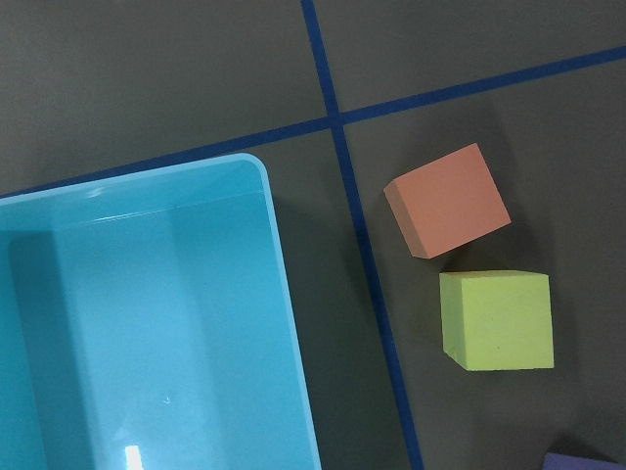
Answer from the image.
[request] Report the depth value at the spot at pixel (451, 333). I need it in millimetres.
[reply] 343 mm
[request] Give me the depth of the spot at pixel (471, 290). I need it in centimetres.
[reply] 31.3 cm
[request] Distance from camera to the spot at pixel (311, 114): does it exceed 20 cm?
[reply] yes
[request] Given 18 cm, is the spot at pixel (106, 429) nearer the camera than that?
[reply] no
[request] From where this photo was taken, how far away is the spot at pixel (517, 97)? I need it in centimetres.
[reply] 36.8 cm
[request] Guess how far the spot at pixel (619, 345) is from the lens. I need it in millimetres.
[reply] 365 mm
